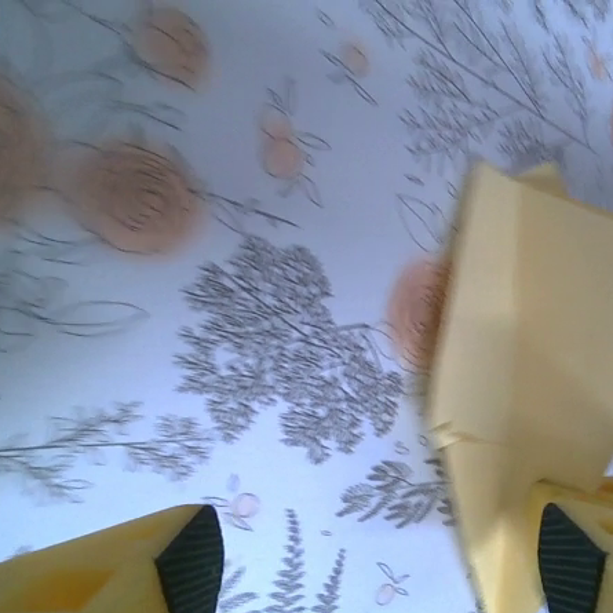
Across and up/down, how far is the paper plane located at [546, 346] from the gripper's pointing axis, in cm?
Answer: right 6.6 centimeters, down 2.4 centimeters
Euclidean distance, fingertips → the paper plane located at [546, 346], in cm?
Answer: 13.5 centimeters
